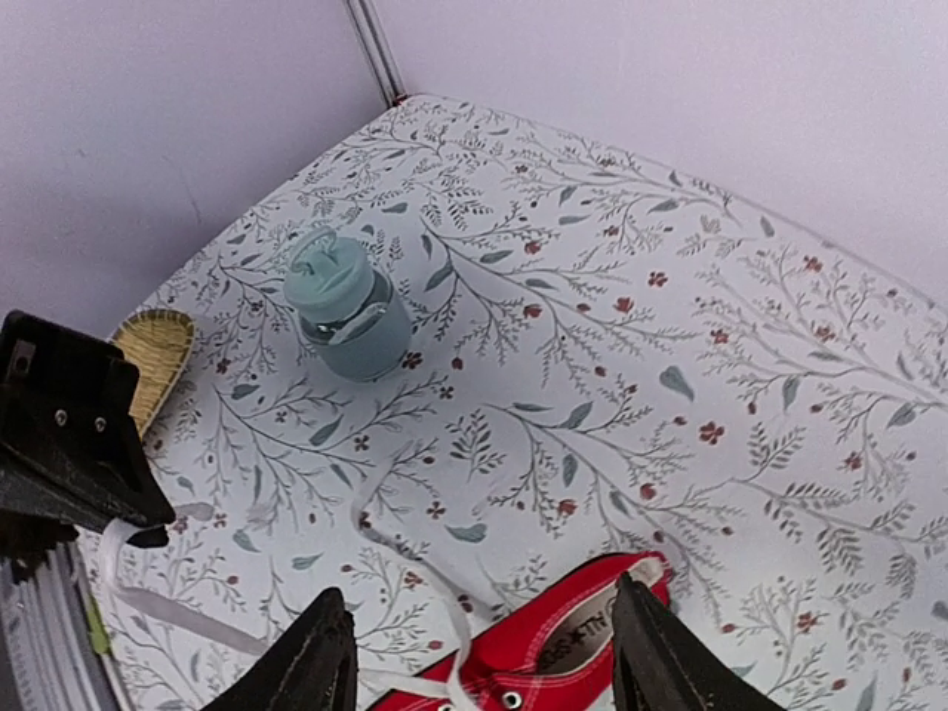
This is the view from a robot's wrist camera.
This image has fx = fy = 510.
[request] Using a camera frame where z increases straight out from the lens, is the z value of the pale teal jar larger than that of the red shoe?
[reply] yes
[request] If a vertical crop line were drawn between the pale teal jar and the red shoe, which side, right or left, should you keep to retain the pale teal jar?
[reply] left
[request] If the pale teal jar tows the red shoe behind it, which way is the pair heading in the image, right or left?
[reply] left
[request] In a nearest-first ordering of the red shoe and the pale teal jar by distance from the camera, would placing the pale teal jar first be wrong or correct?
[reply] wrong
